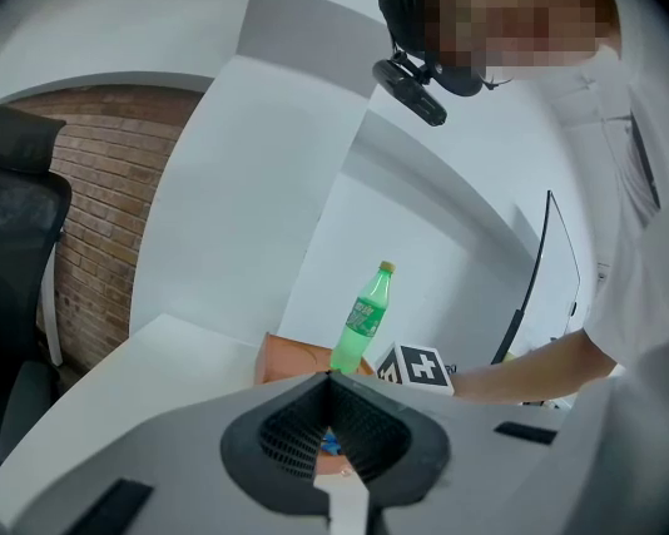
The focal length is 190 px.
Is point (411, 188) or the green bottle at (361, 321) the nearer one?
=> The green bottle at (361, 321) is nearer the lens.
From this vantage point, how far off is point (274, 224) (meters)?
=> Roughly 0.416 m from the viewpoint.
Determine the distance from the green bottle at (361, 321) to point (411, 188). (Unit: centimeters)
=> 60.0 cm or so.
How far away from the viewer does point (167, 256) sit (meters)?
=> Depth: 0.360 m.
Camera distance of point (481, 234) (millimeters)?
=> Approximately 832 mm.
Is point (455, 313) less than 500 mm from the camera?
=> no
